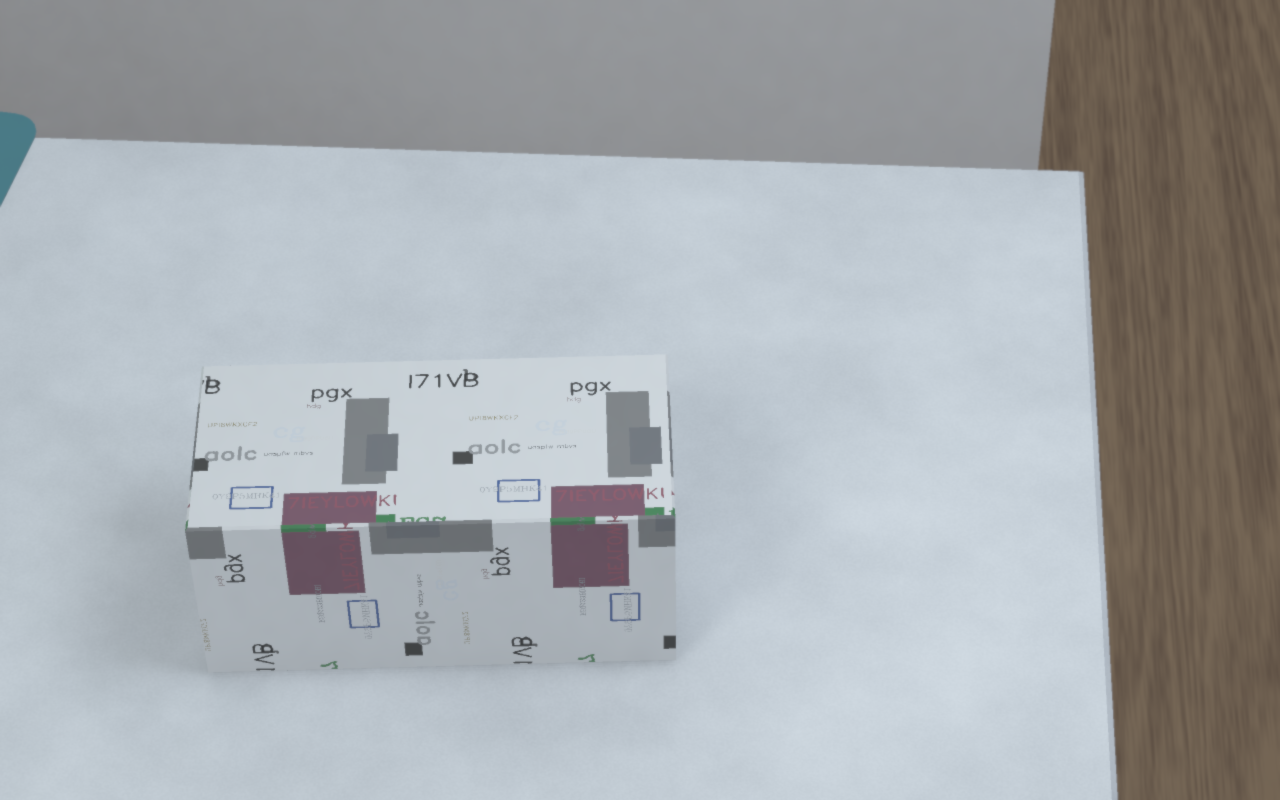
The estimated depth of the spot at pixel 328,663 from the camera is 38.4 inches.
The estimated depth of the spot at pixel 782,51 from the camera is 58.2 inches.
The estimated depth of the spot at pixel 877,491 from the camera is 40.5 inches.
